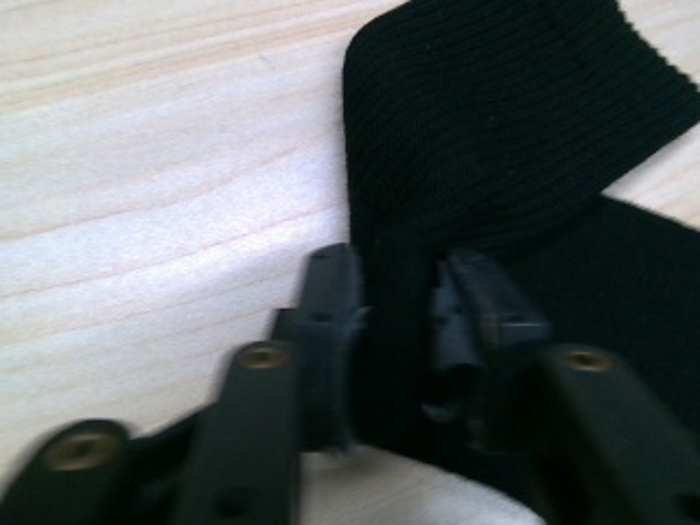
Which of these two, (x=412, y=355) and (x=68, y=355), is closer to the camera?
(x=412, y=355)

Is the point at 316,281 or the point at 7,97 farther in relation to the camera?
the point at 7,97

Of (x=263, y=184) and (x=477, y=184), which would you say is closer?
(x=477, y=184)

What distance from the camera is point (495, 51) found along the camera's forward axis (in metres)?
0.12

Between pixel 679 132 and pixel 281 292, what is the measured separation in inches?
4.15

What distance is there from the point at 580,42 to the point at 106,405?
0.14 meters

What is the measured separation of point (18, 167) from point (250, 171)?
0.182 feet

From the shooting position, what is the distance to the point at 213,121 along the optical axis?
123mm

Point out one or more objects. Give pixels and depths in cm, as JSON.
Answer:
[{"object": "folded sock", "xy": [517, 132], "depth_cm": 10.6}]

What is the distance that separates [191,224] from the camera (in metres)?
0.12

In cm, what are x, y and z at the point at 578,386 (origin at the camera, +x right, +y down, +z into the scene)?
(2.9, 1.6, 6.0)

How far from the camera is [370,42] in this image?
110 mm

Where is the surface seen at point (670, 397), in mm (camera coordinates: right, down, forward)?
(68, 28, 99)

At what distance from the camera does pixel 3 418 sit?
0.330 ft

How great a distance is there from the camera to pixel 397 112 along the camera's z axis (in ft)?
0.33

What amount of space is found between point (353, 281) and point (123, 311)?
0.06 metres

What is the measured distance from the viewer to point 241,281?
0.11 m

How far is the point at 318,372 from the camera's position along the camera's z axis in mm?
68
